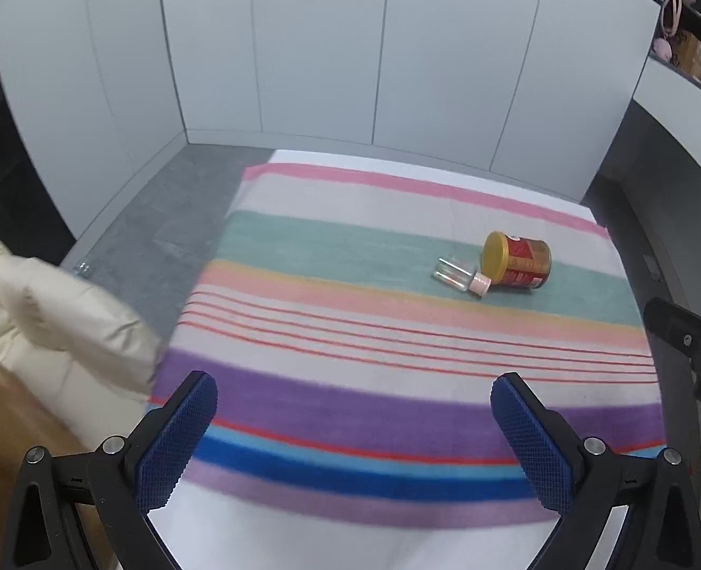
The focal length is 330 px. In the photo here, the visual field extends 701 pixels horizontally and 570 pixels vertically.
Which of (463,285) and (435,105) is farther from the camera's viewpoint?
(435,105)

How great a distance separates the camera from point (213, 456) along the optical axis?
0.22 metres

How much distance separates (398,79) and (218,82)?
2.381ft

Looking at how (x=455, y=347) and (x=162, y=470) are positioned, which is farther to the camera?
(x=455, y=347)

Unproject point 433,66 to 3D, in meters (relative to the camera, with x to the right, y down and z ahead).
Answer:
(0.274, -0.723, 0.887)

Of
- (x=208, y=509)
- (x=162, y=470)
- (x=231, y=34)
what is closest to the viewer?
(x=162, y=470)

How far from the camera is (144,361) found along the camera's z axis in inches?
9.90

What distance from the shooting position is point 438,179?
45.3cm

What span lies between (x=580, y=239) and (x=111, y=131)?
4.613ft

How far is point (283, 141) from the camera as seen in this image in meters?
1.27

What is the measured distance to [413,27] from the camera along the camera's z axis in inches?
31.17

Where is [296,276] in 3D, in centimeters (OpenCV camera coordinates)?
(-5.5, -0.9, 33.4)

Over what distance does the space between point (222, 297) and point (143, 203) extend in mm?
1099

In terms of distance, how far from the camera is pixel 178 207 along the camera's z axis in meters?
1.07

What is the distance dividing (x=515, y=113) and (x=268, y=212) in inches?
39.64

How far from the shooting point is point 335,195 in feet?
1.37

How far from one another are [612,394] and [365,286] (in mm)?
306

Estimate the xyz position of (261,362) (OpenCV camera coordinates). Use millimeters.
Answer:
(-78, 68, 275)

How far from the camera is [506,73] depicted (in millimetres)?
825

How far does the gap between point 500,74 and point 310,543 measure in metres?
1.22

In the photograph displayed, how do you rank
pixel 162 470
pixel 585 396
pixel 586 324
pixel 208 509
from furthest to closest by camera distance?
pixel 586 324
pixel 585 396
pixel 208 509
pixel 162 470

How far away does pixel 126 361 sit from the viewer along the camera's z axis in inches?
9.50

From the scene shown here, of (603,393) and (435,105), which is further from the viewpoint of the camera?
(435,105)
